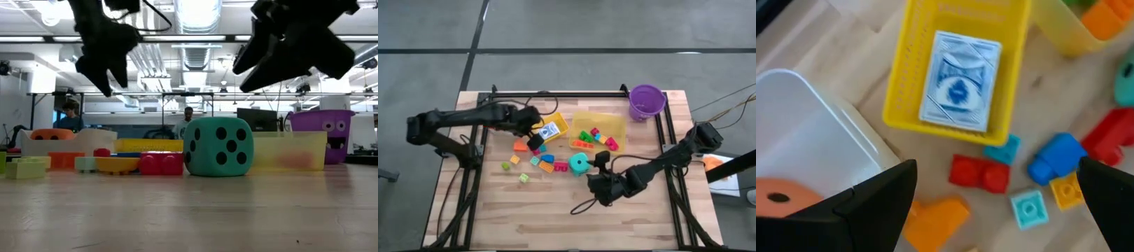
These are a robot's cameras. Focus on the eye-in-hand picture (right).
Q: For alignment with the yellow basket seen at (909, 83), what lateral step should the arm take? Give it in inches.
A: 3.1 in to the left to line up with the yellow basket seen at (909, 83).
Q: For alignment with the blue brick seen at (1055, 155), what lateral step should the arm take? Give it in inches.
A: 2.7 in to the right to line up with the blue brick seen at (1055, 155).
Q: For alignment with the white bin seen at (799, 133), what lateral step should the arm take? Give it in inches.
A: 8.1 in to the left to line up with the white bin seen at (799, 133).
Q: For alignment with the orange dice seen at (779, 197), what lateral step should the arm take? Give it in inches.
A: 7.5 in to the left to line up with the orange dice seen at (779, 197).
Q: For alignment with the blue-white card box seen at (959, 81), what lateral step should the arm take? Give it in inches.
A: 1.1 in to the left to line up with the blue-white card box seen at (959, 81).
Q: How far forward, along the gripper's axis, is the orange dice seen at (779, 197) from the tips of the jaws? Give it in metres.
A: 0.073 m more.
